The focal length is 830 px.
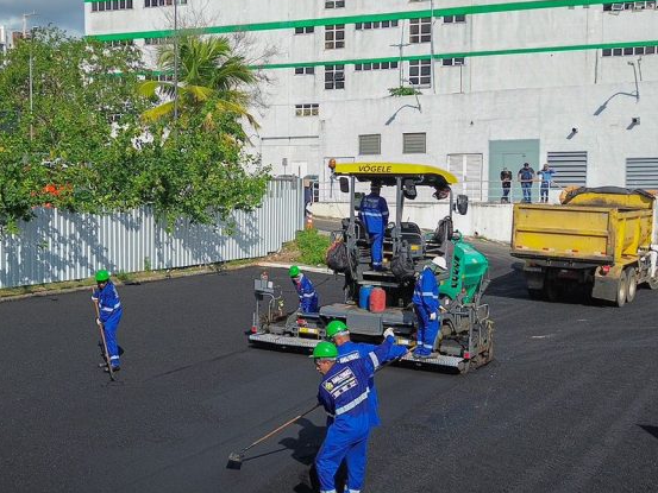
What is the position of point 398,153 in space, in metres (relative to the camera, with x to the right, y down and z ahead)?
(3.13, -4.25, 38.18)

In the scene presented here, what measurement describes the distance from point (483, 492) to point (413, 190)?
6553 millimetres

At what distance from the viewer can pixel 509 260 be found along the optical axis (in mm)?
27013

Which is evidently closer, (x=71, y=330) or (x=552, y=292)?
(x=71, y=330)

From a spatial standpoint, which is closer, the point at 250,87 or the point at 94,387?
the point at 94,387

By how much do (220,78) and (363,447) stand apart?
27.8m

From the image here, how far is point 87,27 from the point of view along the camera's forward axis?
5158cm

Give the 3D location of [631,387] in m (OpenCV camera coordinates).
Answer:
(3.94, 1.85, 11.19)

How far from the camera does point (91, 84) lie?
41.0 m

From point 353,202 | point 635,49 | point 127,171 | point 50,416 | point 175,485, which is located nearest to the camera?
point 175,485

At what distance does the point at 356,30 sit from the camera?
46.7 metres

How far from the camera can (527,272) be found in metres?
19.1

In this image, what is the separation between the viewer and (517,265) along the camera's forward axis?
1009 inches

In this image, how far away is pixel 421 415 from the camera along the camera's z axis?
9.45 meters

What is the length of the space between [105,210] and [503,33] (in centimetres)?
3082

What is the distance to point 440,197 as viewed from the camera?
12.8 m

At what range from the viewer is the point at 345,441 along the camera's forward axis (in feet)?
20.7

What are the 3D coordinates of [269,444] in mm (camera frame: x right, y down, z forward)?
(-594, 1967, 8267)

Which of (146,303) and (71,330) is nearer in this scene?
(71,330)

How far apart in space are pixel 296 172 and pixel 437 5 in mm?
11983

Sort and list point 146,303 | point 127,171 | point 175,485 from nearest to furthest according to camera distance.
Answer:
point 175,485 → point 146,303 → point 127,171

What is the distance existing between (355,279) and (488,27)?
3552cm

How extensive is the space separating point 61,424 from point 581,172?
29923mm
